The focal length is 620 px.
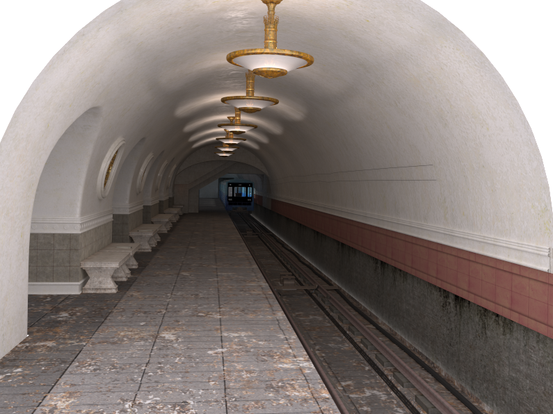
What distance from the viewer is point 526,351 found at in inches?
278

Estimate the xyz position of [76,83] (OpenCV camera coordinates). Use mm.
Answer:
(-2213, -1378, 6866)

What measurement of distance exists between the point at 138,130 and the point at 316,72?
14.0ft

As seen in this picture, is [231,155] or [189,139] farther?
[231,155]

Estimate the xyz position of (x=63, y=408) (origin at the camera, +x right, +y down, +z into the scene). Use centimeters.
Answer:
(-170, 161, 505)

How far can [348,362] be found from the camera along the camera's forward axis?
10421 mm

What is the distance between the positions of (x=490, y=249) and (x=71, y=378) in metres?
5.08

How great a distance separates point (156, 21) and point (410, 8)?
2837mm

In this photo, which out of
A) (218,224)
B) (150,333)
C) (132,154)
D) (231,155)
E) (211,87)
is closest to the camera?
(150,333)

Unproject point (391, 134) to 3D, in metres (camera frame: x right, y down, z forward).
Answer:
(1.98, -1.25, 10.54)

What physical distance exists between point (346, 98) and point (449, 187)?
10.3 ft

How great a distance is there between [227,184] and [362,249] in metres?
33.5

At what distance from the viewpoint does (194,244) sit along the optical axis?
18.3 metres

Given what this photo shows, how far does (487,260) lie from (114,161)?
7.38 m

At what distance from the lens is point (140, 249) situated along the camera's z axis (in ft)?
52.9

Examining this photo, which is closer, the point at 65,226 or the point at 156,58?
the point at 156,58

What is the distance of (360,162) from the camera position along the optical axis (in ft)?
44.3

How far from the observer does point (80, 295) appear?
990cm

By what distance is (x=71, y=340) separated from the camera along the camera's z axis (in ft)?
23.4

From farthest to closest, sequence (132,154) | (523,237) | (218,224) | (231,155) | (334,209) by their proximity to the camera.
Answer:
(231,155) > (218,224) > (334,209) > (132,154) > (523,237)

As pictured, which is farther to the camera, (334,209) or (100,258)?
(334,209)

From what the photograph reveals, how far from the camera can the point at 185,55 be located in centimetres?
936

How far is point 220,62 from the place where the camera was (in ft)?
35.3
